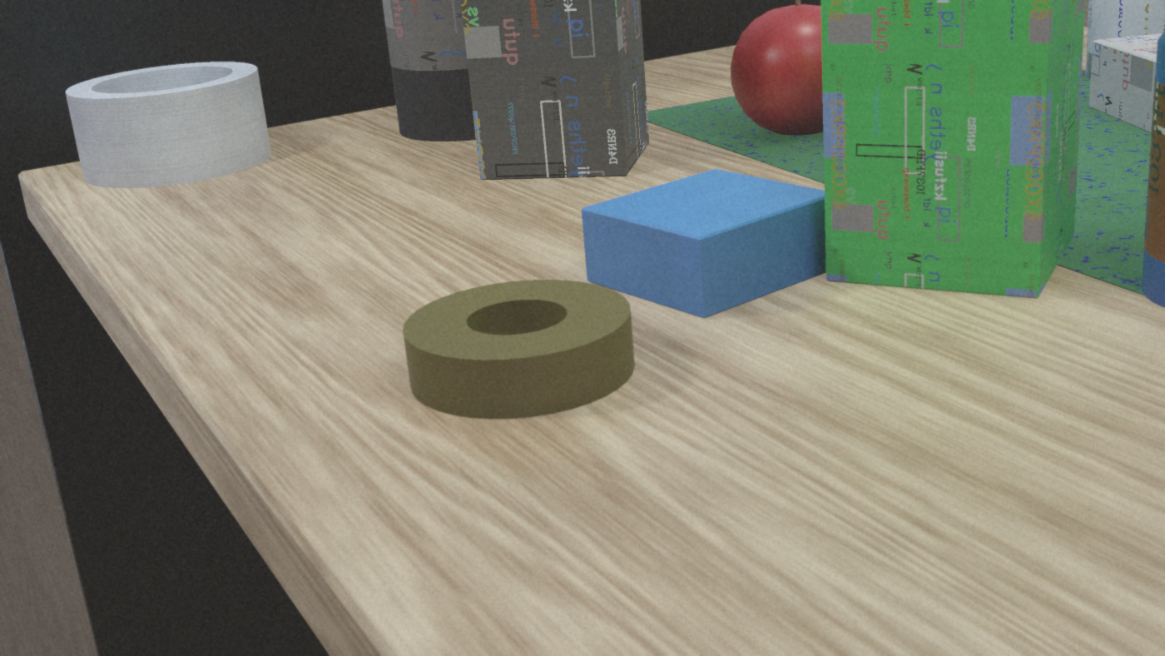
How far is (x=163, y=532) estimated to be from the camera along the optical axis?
1015 mm

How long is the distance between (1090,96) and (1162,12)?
0.254ft

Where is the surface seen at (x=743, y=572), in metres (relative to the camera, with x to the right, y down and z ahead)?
(0.037, 0.056, 0.313)

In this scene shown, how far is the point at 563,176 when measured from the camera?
26.35 inches

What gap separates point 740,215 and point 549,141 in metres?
0.204

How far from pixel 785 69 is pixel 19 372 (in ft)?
8.971

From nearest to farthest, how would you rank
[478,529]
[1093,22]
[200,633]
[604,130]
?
[478,529] < [604,130] < [1093,22] < [200,633]

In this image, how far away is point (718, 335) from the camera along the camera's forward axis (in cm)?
45.5

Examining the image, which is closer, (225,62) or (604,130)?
(604,130)

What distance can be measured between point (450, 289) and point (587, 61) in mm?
175

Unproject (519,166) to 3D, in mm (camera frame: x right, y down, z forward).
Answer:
(-31, -80, 672)

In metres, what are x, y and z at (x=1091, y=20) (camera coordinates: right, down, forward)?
(0.288, -0.174, 0.774)

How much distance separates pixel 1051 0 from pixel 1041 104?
1.28 inches

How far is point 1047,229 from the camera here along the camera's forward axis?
46.2cm

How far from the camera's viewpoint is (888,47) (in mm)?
454

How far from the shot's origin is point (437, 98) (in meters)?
0.763

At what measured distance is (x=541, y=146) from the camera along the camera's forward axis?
0.666 metres

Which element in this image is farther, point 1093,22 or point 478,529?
point 1093,22

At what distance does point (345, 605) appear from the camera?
317 mm

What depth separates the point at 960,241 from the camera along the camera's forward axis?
1.527 ft

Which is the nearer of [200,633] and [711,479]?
[711,479]

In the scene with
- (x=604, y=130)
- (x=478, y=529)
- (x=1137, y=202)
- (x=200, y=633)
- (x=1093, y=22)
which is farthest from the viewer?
(x=200, y=633)

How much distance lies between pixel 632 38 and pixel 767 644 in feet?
1.459
